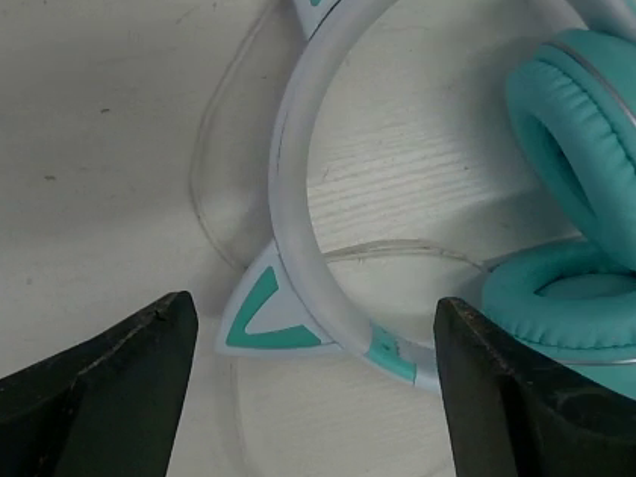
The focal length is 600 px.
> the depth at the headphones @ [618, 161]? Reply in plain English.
That's 18.4 centimetres.
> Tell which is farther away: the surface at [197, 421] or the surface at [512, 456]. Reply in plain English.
The surface at [197, 421] is farther.
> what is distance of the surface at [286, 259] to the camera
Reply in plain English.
Depth: 22.1 centimetres.
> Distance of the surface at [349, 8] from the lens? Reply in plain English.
It's 19.5 centimetres away.
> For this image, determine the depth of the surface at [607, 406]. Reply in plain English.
Close to 7.6 centimetres.
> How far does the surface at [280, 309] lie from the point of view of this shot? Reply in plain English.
It's about 23.1 centimetres away.
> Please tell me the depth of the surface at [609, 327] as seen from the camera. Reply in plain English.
20.5 centimetres.
